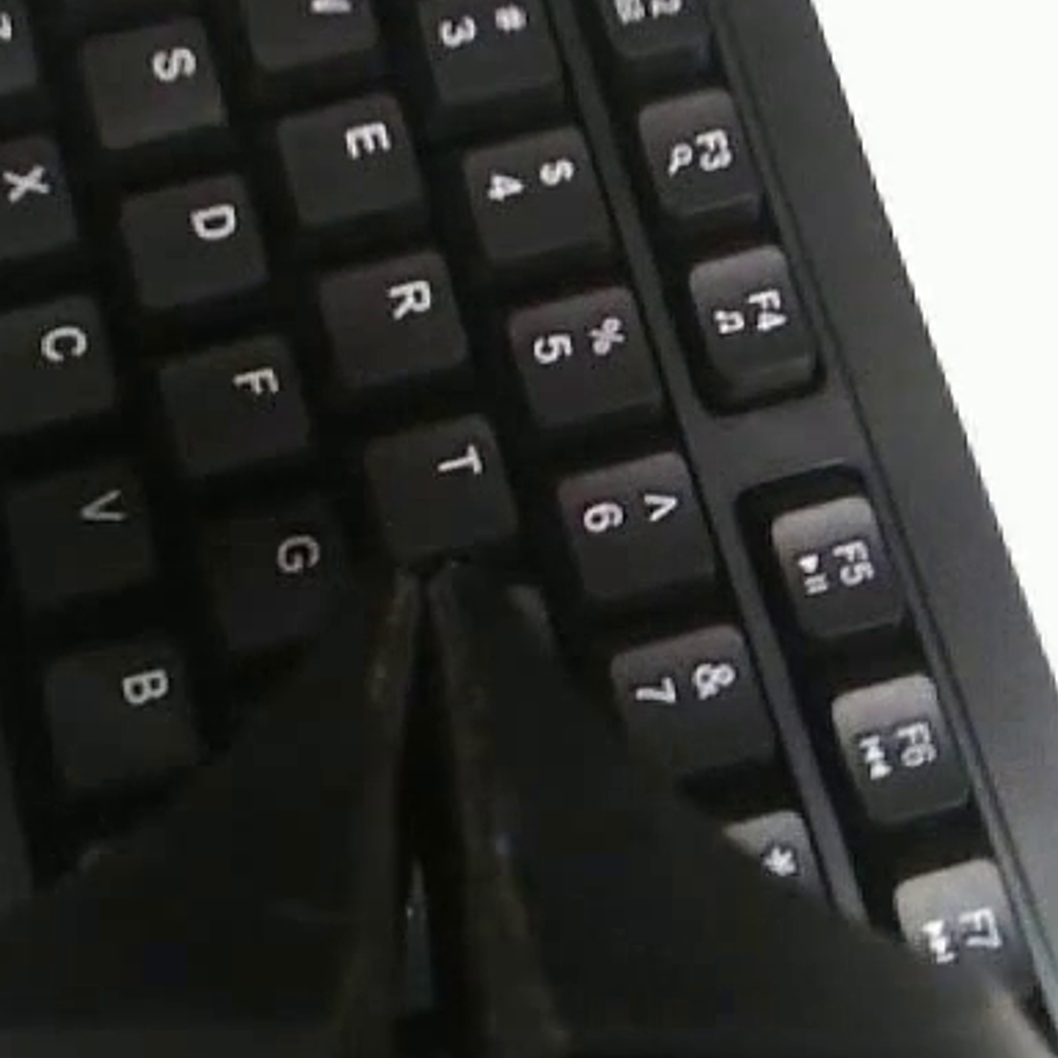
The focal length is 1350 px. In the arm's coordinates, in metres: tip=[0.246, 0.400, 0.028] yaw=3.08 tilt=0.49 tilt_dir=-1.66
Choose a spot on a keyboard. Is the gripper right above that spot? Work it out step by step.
Keyboard: pixel (172, 191)
Spot straight below the gripper: (412, 710)
Error right in the picture ≈ -0.027 m
Error up in the picture ≈ 0.055 m
Picture right, in the arm's axes = (cos(yaw), sin(yaw)) = (cos(3.08), sin(3.08)) = (-0.998, 0.062)
Picture up, in the arm's axes = (-sin(yaw), cos(yaw)) = (-0.062, -0.998)
Move = error right * picture right + error up * picture up = -0.027 * (-0.998, 0.062) + 0.055 * (-0.062, -0.998) = (0.024, -0.057) m
New position = tip + move = (0.246, 0.400) + (0.024, -0.057) = (0.270, 0.343) m
Distance to move = sqrt(0.024^2 + (-0.057)^2) = 0.062 m
Lined up (within 0.02 m)? 0.062 >= 0.02, so no
